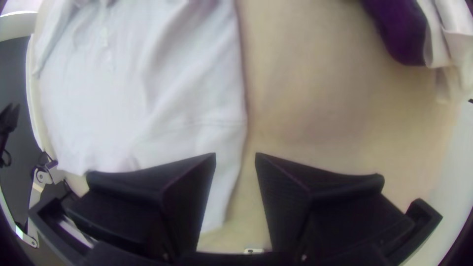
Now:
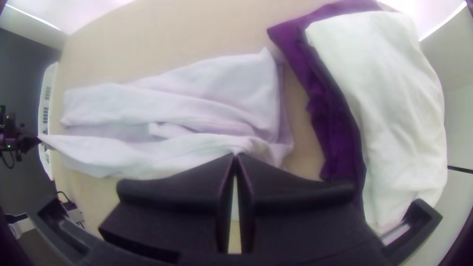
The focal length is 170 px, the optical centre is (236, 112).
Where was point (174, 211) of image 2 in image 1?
on the gripper
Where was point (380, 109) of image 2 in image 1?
out of view
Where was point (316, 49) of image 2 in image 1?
out of view
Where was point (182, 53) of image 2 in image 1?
out of view
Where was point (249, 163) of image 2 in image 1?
on the gripper
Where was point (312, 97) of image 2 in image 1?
out of view
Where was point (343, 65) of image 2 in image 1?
out of view
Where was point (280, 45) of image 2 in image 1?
out of view
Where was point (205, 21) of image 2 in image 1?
out of view
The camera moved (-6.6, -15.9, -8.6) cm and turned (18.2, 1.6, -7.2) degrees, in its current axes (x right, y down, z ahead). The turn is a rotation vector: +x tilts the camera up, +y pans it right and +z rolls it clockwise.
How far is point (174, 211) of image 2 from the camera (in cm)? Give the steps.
Same point in image 1: it moves with the camera, so can't triangulate
Depth by eye: about 4.0 cm
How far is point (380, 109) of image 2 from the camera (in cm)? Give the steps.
Same point in image 1: out of view, so can't triangulate
Depth by eye: about 12.0 cm
